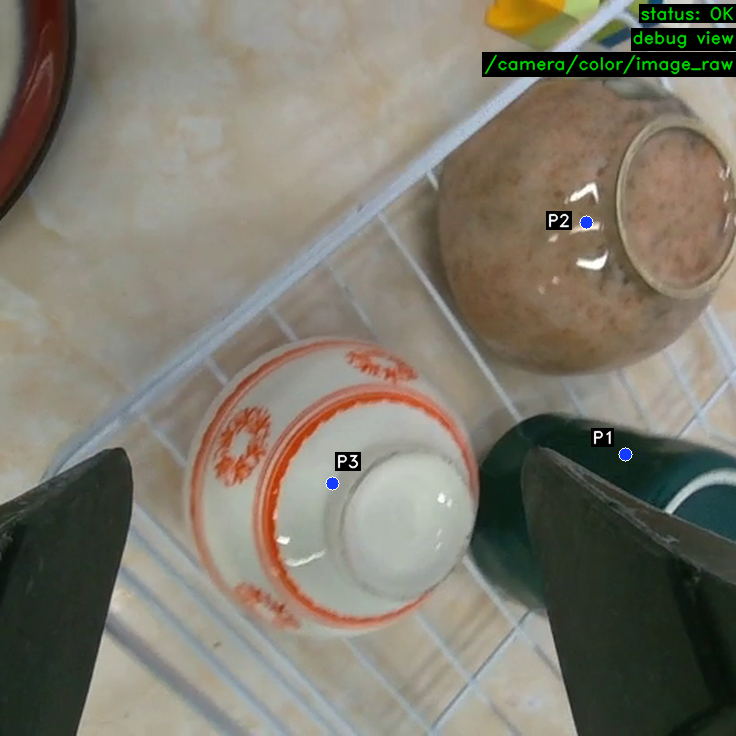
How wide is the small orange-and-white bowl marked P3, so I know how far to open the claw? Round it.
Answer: The breadth of the small orange-and-white bowl marked P3 is about 4 inches.
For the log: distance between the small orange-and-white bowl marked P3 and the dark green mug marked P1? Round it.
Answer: The straight-line distance between the small orange-and-white bowl marked P3 and the dark green mug marked P1 is 4 inches.
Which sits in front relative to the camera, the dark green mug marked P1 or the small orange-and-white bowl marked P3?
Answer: Of the two, the dark green mug marked P1 and the small orange-and-white bowl marked P3, the one nearest the camera is the small orange-and-white bowl.
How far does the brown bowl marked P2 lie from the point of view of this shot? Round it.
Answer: The camera's distance to the brown bowl marked P2 comes out to 9 inches.
